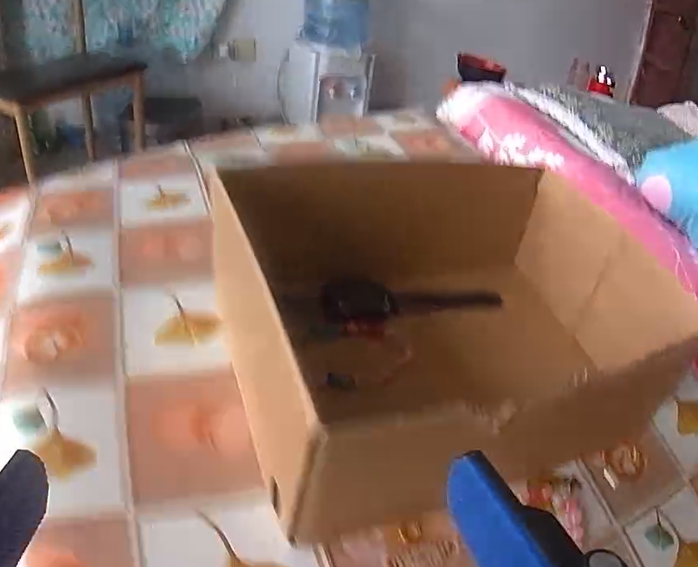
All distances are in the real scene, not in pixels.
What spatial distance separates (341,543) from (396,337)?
0.571 feet

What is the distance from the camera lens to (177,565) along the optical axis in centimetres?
21.6

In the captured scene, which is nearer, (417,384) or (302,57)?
(417,384)

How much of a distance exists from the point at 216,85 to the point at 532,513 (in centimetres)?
211.7

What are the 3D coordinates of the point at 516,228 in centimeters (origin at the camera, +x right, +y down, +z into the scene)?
(16.5, -5.5, 46.6)

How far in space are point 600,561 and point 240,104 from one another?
2.183m

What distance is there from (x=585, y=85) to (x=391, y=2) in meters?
0.991

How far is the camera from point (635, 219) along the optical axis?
1.963 feet

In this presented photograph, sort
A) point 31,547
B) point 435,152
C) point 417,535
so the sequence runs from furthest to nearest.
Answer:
point 435,152
point 417,535
point 31,547

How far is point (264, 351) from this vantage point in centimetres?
23.4

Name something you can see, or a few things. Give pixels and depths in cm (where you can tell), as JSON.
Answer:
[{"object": "wooden chair", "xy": [46, 77], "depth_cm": 109.3}, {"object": "open cardboard box", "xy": [404, 449], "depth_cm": 19.2}, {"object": "black watch", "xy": [355, 300], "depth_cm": 38.5}, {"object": "coloured bead bracelet", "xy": [363, 373]}, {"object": "water dispenser", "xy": [335, 44]}]

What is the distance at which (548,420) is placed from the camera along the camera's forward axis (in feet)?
0.758

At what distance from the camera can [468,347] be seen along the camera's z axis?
1.270 ft

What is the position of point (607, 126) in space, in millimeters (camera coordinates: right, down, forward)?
(472, -278, 774)

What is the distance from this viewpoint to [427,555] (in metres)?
0.248

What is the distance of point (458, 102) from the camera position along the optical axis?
88.2 cm

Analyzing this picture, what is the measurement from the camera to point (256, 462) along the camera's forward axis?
0.278 m

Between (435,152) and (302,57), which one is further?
(302,57)
